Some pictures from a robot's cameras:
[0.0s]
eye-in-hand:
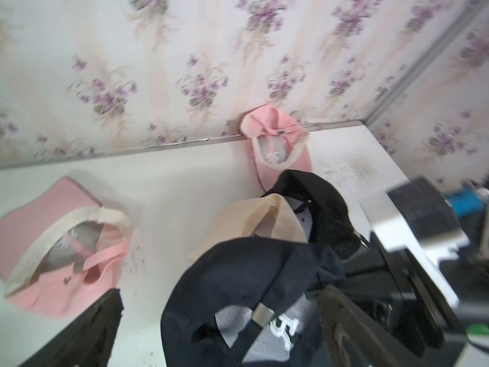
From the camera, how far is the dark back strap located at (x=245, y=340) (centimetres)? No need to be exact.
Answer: 20 centimeters.
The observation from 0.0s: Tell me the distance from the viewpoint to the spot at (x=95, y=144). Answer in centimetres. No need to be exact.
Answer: 48 centimeters.
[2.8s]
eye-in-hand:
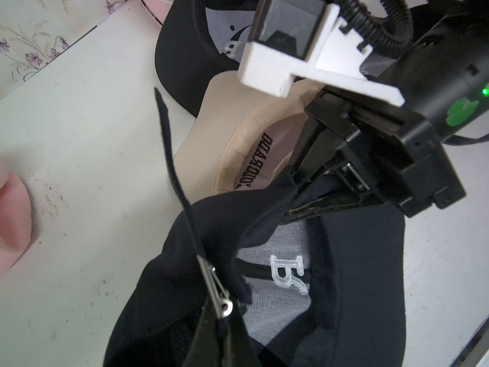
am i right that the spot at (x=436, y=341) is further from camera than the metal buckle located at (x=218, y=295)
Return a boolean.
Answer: True
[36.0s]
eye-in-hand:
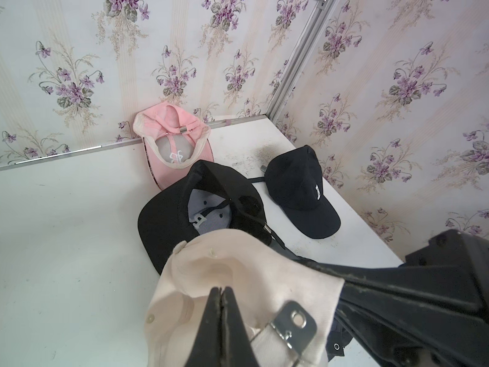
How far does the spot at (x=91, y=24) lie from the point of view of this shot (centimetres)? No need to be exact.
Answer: 35 centimeters.
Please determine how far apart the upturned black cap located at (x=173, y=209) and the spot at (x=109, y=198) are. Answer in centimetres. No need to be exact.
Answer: 16 centimeters.
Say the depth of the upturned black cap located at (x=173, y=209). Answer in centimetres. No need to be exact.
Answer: 39 centimeters.
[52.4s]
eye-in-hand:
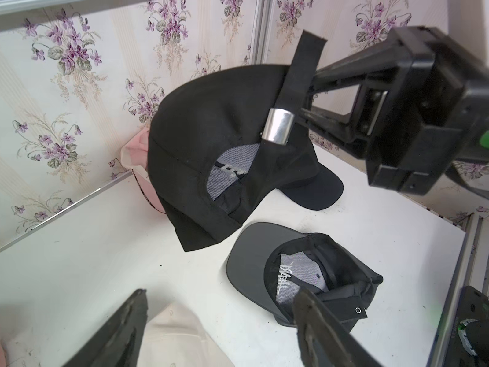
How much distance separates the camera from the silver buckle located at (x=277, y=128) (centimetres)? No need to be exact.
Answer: 15 centimeters.
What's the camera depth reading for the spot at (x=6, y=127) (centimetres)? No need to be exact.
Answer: 34 centimeters.
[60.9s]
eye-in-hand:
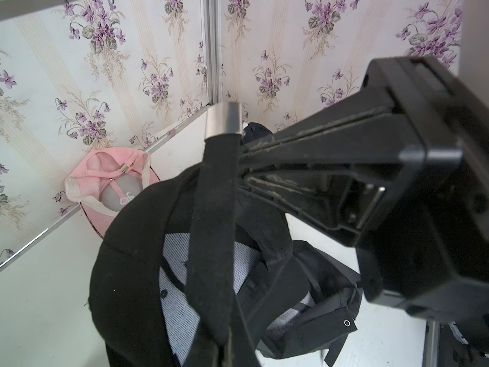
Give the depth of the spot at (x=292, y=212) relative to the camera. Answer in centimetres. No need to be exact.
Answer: 11 centimeters.
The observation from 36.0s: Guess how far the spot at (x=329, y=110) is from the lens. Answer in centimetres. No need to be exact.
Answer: 74 centimeters.
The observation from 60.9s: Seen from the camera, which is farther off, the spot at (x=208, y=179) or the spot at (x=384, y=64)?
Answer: The spot at (x=384, y=64).
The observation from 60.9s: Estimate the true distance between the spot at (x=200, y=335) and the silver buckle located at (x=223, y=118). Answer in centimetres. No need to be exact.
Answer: 8 centimeters.
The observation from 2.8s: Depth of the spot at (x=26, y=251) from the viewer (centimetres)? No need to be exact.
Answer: 26 centimeters.
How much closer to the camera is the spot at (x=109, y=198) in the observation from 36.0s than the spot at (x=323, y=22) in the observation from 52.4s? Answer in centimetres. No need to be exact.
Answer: 18 centimeters.
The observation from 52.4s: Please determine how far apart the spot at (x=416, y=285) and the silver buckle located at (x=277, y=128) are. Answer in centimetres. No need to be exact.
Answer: 52 centimeters.
